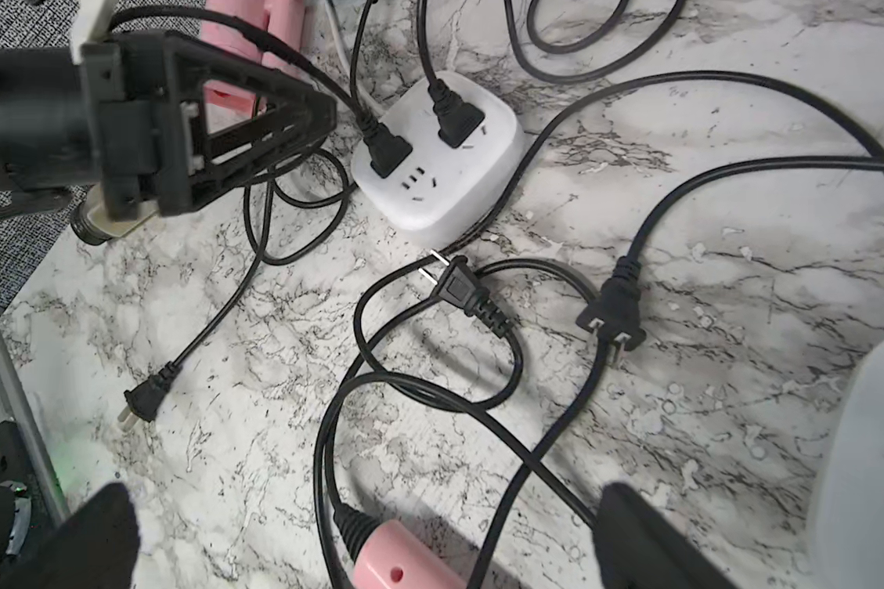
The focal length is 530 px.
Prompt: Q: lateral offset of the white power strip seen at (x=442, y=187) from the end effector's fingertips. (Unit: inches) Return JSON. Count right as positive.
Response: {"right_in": 1.7}

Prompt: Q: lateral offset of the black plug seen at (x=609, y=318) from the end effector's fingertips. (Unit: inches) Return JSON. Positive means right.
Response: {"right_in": 4.4}

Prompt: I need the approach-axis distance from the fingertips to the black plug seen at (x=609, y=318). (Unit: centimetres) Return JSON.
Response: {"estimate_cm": 13.9}

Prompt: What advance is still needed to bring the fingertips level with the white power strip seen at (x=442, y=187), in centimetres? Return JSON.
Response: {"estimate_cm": 22.9}

